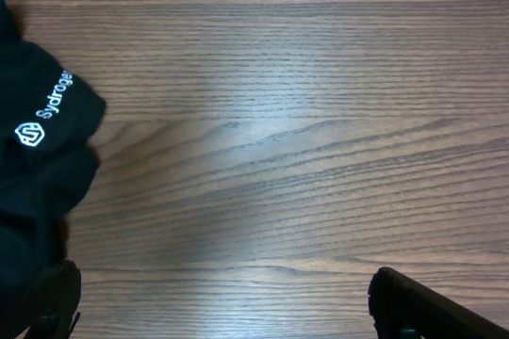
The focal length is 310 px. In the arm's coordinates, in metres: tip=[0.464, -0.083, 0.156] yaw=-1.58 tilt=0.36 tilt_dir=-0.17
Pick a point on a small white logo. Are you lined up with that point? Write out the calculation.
Small white logo: pixel (30, 131)
Spot straight below the gripper: (213, 191)
Gap right in the image ≈ -0.123 m
Gap up in the image ≈ 0.047 m
Image right, in the arm's axes = (cos(yaw), sin(yaw)) = (cos(-1.58), sin(-1.58)) = (-0.009, -1.000)
Image up, in the arm's axes = (-sin(yaw), cos(yaw)) = (1.000, -0.009)
Move = gap right × image right + gap up × image up = -0.123 × (-0.009, -1.000) + 0.047 × (1.000, -0.009) = (0.048, 0.123) m
New position = tip + move = (0.464, -0.083) + (0.048, 0.123) = (0.512, 0.040) m
Distance to move = √(0.048² + 0.123²) = 0.132 m
Lined up (within 0.02 m)? 0.132 ≥ 0.02, so no
